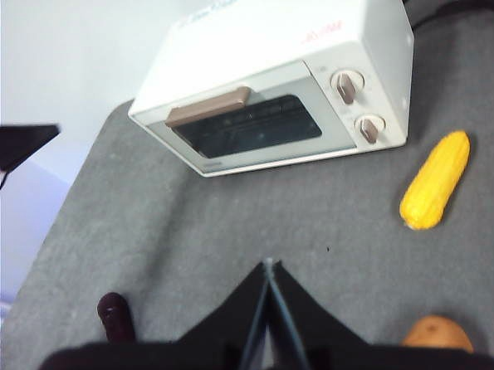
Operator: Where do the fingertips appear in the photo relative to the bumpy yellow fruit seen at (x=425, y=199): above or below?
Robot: below
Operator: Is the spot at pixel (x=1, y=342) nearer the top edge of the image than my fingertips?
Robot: no
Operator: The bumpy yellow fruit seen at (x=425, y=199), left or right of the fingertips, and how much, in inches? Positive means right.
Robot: 6.7
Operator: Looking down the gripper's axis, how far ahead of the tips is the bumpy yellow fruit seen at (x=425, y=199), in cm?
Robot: 27.4
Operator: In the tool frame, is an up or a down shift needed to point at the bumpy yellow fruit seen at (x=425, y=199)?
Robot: down
